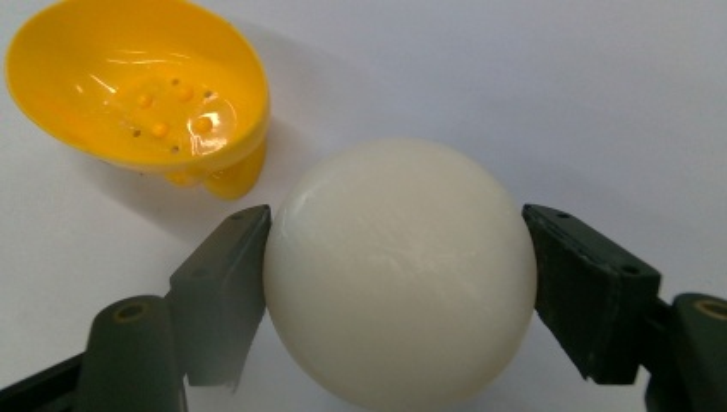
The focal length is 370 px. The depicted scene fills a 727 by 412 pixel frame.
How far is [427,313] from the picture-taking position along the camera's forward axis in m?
0.08

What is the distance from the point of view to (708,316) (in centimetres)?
5.9

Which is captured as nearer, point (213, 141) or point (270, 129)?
point (213, 141)

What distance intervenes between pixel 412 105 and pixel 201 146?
0.11 m

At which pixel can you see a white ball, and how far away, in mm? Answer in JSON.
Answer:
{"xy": [398, 272], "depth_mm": 77}

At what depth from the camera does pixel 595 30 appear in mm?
195

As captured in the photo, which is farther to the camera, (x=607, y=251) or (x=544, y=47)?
(x=544, y=47)

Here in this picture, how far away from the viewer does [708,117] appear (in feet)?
0.57

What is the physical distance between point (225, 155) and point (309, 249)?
3.17 inches

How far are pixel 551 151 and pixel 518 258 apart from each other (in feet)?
0.38

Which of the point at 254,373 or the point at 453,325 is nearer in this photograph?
the point at 453,325

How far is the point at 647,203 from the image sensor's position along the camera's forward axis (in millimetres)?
165

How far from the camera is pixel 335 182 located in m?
0.08

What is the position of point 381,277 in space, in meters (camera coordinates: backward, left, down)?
(-0.077, -0.004, 0.015)

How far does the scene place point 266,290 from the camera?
8.5 cm

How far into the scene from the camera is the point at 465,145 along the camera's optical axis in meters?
0.18

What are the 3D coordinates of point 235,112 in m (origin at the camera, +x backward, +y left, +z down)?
(-0.178, 0.061, -0.045)

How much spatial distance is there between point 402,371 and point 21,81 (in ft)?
0.65
